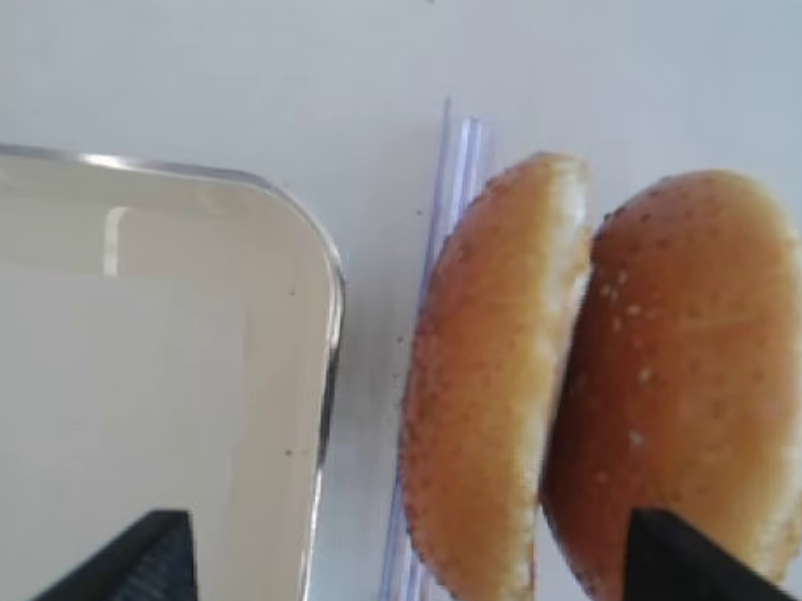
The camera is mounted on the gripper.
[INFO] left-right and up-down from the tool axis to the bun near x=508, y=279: Right by 1.6 centimetres; up by 3.5 centimetres.
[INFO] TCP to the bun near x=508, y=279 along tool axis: 2.7 centimetres.
